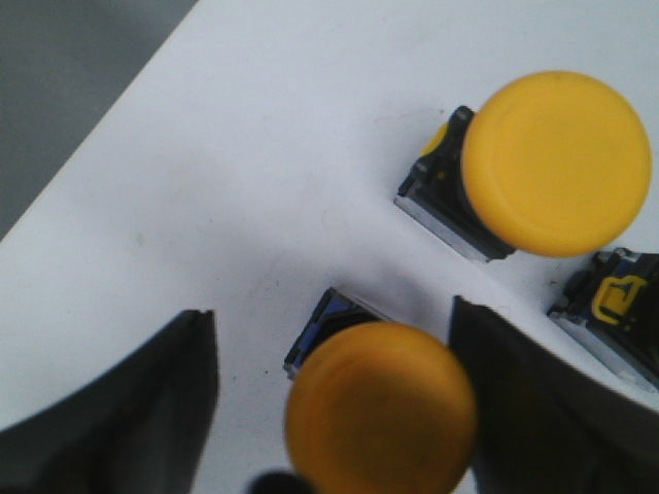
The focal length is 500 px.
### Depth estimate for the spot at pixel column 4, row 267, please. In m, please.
0.168m

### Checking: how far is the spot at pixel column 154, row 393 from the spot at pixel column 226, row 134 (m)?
0.108m

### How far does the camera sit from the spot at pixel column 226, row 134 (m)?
0.176m

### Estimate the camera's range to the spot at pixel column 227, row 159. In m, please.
0.175m

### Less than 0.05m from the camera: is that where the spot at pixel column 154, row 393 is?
no

